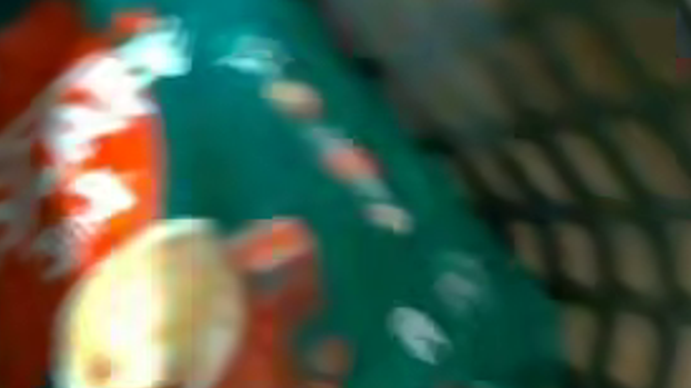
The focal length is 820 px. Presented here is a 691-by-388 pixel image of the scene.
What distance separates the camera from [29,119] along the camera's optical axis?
0.225 m

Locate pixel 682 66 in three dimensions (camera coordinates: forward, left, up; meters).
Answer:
(0.200, -0.078, 0.030)

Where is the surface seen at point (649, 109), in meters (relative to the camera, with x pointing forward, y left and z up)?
(0.217, -0.077, 0.022)

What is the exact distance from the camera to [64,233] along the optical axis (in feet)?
0.678

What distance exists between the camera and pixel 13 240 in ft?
0.687

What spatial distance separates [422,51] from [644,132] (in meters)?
0.073

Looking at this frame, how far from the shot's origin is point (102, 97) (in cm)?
22.4

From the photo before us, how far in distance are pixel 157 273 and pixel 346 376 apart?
0.175 feet

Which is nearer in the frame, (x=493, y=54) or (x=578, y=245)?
(x=493, y=54)

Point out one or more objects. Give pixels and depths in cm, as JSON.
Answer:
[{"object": "basket wall", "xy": [677, 369], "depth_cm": 23.5}]

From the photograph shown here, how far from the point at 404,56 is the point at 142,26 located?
0.086 meters

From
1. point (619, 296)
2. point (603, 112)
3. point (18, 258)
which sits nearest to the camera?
point (18, 258)

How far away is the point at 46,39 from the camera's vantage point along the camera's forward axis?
0.244 metres

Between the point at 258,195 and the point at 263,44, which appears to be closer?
the point at 258,195

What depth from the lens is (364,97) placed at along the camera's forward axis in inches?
9.25

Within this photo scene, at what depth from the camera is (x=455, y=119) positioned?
0.277m

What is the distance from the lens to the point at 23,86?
233mm

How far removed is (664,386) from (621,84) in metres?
0.085
